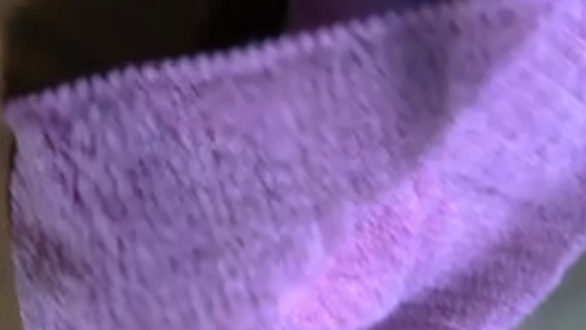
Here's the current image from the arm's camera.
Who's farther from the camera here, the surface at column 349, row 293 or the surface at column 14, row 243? It would be the surface at column 349, row 293.
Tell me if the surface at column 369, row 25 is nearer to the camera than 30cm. yes
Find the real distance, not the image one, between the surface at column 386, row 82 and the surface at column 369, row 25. It's about 1.1cm.
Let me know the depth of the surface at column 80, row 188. It's 11.7cm away.
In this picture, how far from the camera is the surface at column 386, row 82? Estimated at 13.4cm.
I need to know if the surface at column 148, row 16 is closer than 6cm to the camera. no
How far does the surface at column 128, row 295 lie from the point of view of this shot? 12.4cm.
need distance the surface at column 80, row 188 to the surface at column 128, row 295 Best guess: 2.2cm.
